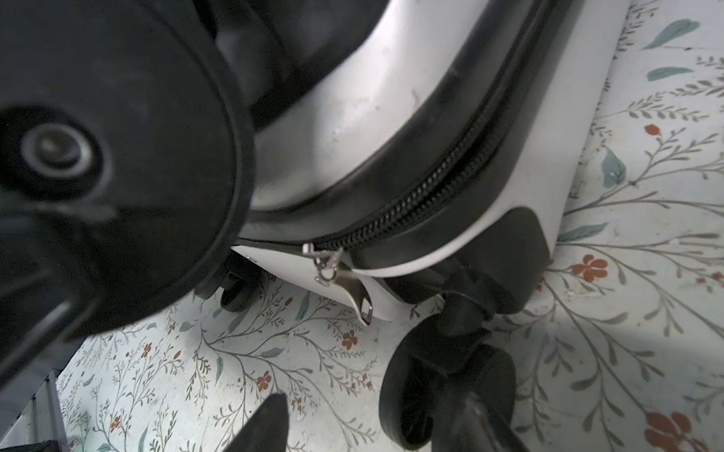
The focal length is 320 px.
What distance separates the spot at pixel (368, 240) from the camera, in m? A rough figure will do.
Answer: 0.10 m
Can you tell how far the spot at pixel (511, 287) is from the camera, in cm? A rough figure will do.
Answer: 13 cm
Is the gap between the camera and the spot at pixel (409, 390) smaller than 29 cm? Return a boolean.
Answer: true
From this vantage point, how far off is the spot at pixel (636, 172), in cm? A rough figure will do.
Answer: 19 cm
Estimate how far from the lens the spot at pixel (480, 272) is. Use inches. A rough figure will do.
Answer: 5 in
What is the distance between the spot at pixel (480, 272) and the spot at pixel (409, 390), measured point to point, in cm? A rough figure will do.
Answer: 6 cm
